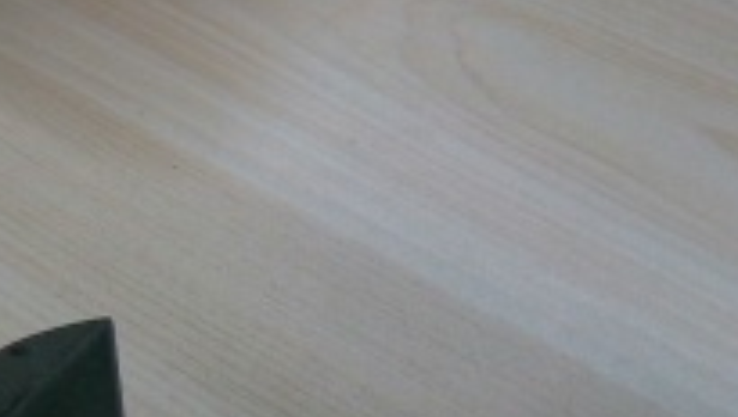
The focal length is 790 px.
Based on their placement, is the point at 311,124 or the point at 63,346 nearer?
the point at 63,346

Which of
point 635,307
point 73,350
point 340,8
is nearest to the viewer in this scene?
point 73,350

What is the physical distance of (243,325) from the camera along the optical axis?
0.167 m

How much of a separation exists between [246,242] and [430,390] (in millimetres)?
54

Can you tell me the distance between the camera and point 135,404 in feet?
0.522

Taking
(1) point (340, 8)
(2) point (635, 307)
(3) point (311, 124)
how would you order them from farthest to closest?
(1) point (340, 8) > (3) point (311, 124) > (2) point (635, 307)

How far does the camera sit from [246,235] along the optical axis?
179 millimetres

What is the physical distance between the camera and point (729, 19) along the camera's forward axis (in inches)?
8.03

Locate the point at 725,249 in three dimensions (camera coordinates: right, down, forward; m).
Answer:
(0.079, 0.009, 0.168)

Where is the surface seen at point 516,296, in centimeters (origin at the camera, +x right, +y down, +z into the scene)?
(3.2, 1.9, 16.6)

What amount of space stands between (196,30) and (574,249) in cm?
11.4

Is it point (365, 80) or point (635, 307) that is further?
point (365, 80)

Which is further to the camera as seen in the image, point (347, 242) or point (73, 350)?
point (347, 242)

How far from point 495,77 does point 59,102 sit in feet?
0.358

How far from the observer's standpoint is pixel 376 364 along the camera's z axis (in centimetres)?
16.0

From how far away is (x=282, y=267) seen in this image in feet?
0.570

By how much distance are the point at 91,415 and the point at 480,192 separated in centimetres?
11.6

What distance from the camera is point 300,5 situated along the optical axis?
217mm

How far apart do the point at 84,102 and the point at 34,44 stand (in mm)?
26

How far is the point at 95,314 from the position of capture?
6.73 inches

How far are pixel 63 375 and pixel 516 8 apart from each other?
0.165 metres

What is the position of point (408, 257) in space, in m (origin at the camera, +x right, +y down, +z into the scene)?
(0.009, 0.011, 0.173)

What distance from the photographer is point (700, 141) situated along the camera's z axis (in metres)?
0.184
